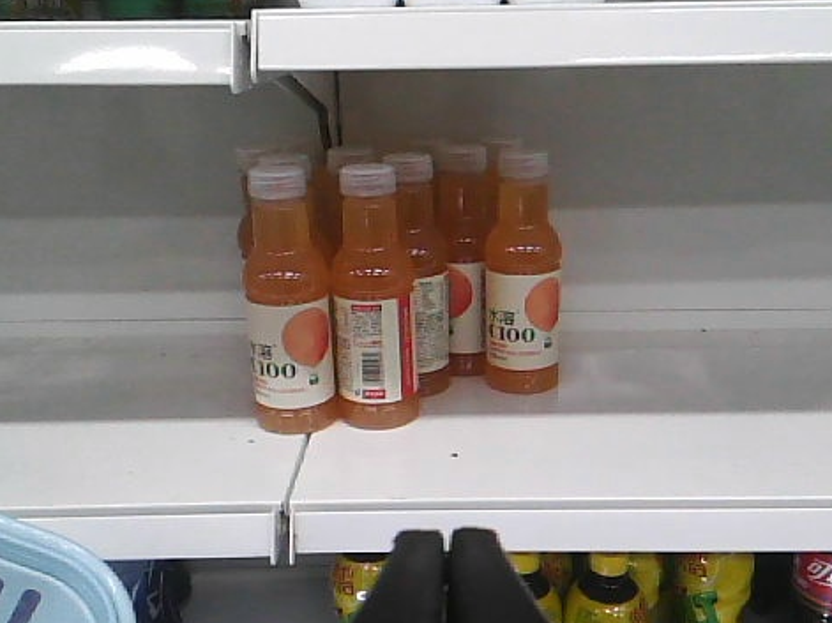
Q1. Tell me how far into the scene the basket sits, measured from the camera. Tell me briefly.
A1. About 39.6 centimetres.

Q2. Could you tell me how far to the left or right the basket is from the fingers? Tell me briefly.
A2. Just about 19.3 centimetres to the left.

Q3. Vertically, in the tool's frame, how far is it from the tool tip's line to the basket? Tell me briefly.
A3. Just 17.4 centimetres down.

